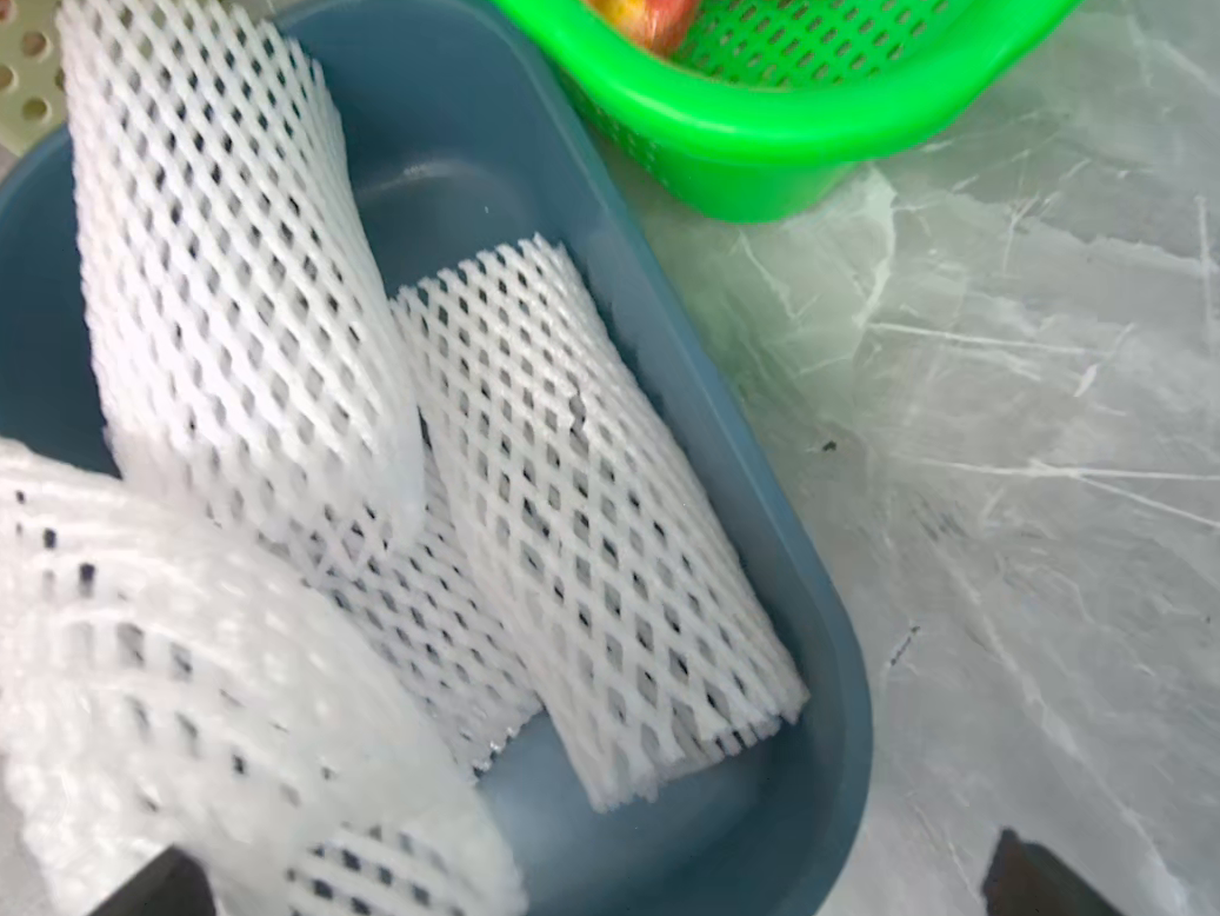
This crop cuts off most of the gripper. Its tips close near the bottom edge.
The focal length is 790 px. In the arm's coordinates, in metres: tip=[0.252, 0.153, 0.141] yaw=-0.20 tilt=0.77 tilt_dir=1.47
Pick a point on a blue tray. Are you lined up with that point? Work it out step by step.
Blue tray: at (677, 887)
Where the gripper would land if it went straight down: (641, 802)
Gap right in the image ≈ 0.007 m
Gap up in the image ≈ -0.022 m
Image right, in the arm's axes = (cos(yaw), sin(yaw)) = (cos(-0.20), sin(-0.20)) = (0.980, -0.199)
Image up, in the arm's axes = (-sin(yaw), cos(yaw)) = (0.199, 0.980)
Move = gap right × image right + gap up × image up = 0.007 × (0.980, -0.199) + (-0.022) × (0.199, 0.980) = (0.002, -0.023) m
Target = tip + move = (0.252, 0.153) + (0.002, -0.023) = (0.254, 0.130) m
Distance to move = √(0.002² + (-0.023)²) = 0.023 m
Lined up (within 0.02 m)? 0.023 ≥ 0.02, so no
